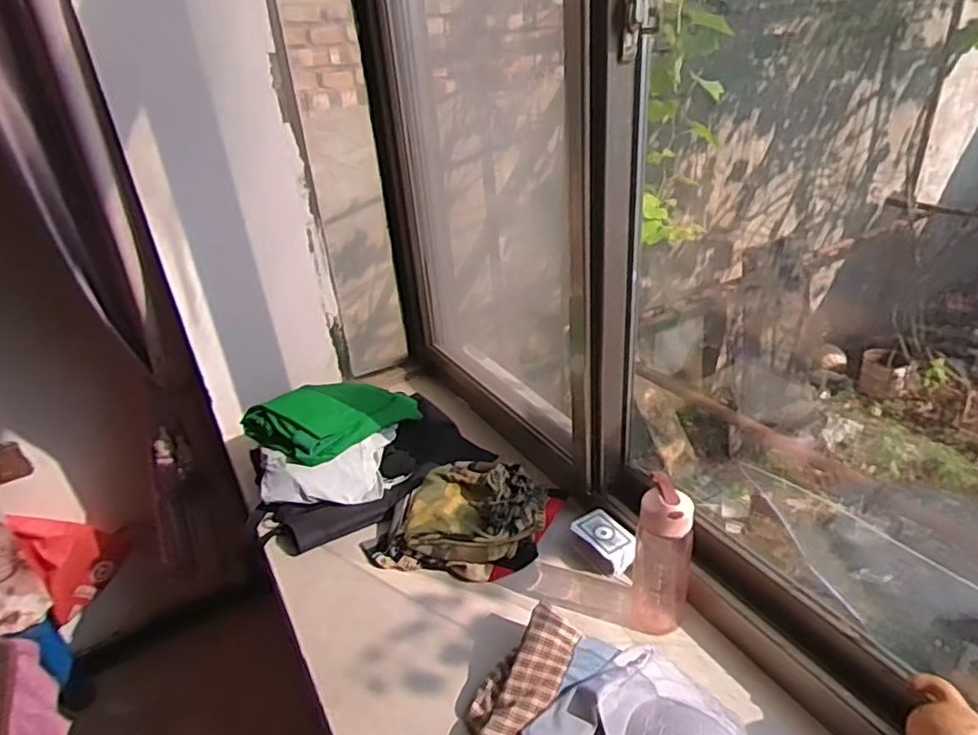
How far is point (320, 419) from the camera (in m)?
1.069
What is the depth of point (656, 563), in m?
0.733
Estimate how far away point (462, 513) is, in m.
0.892
